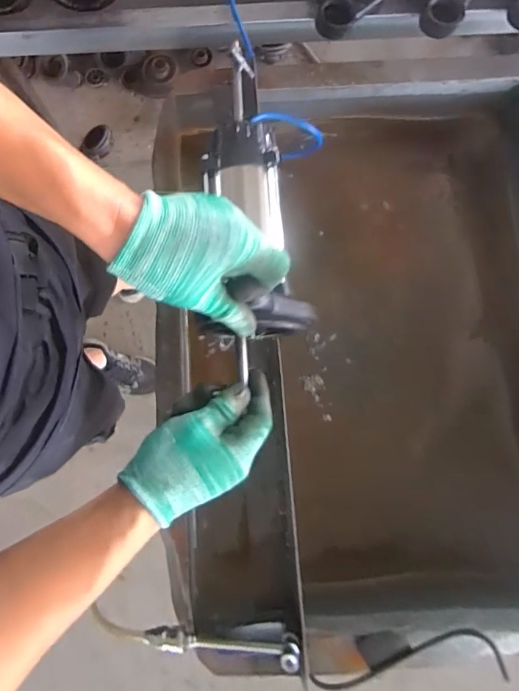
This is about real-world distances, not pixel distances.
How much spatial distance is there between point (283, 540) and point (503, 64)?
2.338 ft

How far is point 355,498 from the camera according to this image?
2.365ft

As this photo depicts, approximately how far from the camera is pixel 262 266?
1.014ft

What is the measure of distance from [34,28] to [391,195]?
2.041ft

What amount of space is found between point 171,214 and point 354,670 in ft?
1.81

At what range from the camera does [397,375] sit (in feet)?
2.53

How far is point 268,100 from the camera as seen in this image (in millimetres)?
608

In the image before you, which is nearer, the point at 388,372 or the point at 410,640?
the point at 410,640

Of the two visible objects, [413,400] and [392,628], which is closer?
[392,628]

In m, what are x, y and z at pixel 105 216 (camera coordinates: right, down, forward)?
(-0.105, -0.090, 0.266)

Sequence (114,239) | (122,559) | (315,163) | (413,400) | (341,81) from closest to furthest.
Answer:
1. (114,239)
2. (122,559)
3. (341,81)
4. (315,163)
5. (413,400)

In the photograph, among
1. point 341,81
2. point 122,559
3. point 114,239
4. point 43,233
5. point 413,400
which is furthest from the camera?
point 413,400

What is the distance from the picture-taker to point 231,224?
29.0 centimetres

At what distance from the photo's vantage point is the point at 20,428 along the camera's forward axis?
42.9 cm

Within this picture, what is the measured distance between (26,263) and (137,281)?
169 millimetres

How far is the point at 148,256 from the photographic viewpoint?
11.06 inches

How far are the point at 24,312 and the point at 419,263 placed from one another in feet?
1.96

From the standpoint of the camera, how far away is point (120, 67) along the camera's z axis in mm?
1225

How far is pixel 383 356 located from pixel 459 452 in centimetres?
16.0

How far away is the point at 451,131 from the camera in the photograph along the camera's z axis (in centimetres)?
73.3

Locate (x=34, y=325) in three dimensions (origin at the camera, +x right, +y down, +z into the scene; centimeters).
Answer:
(-20.9, -2.5, 38.1)

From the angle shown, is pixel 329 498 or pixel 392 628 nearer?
pixel 392 628

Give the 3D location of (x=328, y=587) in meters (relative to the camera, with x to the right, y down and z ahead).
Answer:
(0.076, 0.293, 0.711)
